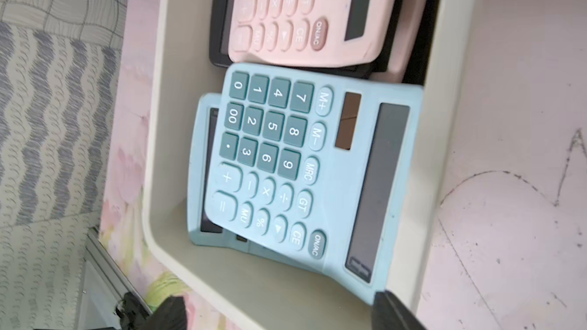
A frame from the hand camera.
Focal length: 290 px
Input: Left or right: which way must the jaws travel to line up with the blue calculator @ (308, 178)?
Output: Right.
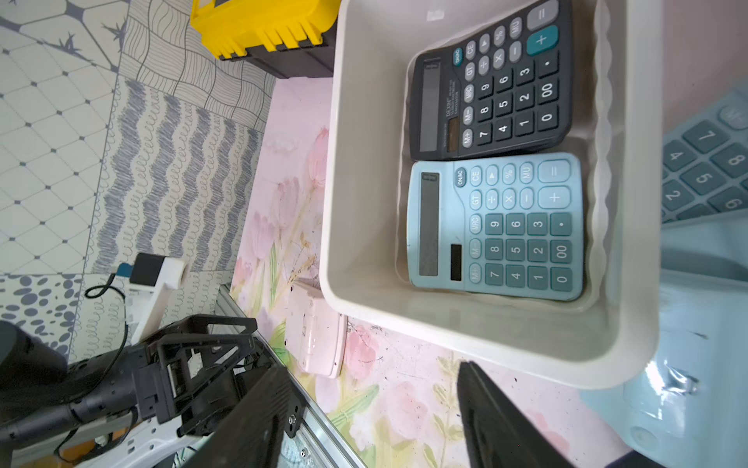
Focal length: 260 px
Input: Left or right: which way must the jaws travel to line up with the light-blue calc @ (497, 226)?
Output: Right.
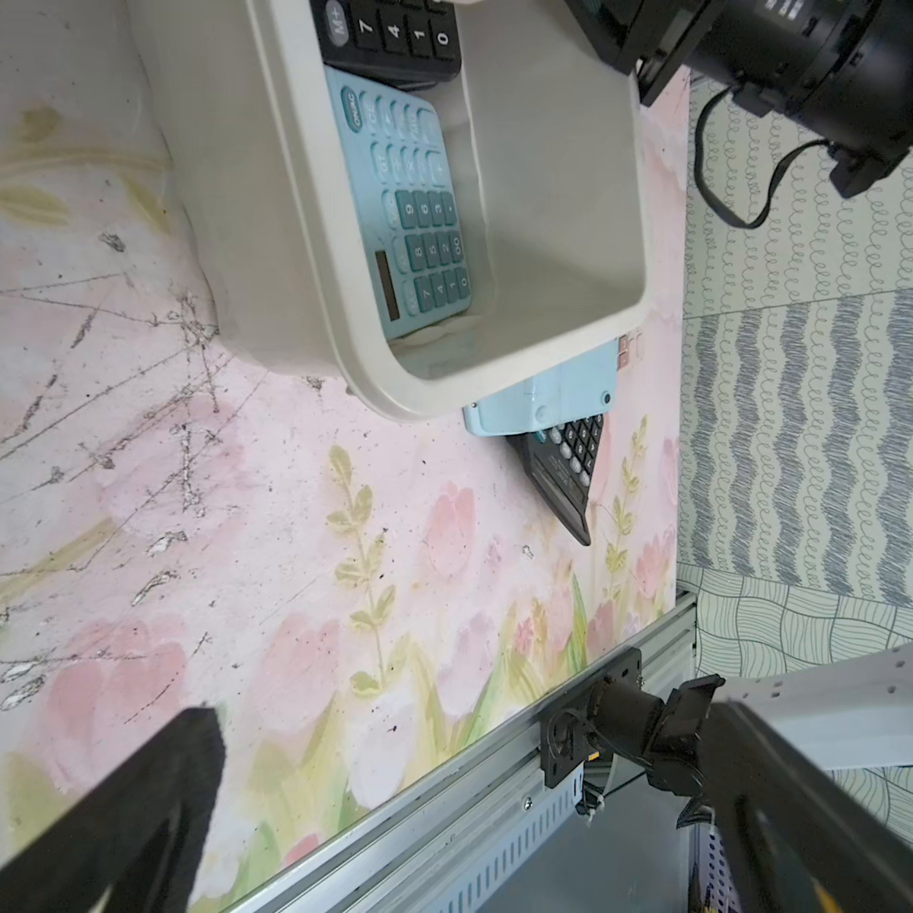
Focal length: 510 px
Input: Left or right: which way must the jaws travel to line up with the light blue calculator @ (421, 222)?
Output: Left.
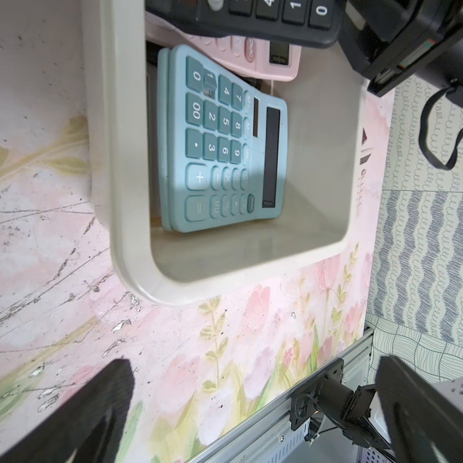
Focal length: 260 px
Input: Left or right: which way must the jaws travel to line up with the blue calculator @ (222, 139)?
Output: Left.
